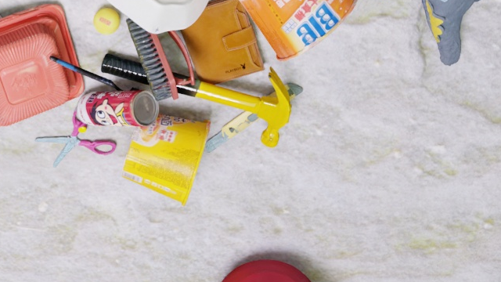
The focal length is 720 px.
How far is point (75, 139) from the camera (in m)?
1.159
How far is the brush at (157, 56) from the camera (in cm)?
106.0
